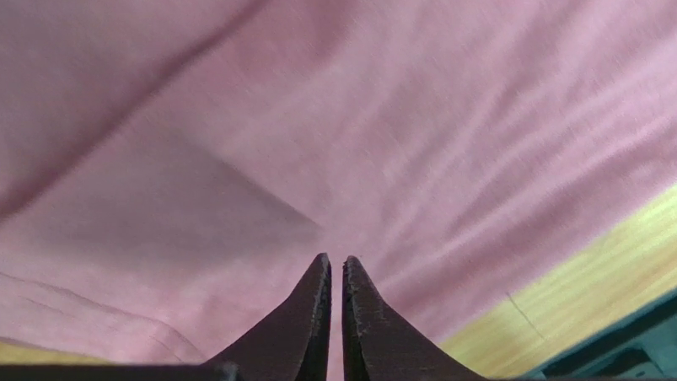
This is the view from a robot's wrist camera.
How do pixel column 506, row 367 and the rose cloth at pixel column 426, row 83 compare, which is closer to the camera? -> the rose cloth at pixel column 426, row 83
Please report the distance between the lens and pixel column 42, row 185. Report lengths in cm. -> approx. 12.6 cm
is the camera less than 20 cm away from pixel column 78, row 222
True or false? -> true
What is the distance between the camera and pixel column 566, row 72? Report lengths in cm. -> approx. 14.7 cm
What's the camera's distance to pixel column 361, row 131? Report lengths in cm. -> approx. 14.7 cm
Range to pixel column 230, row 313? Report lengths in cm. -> approx. 18.4 cm
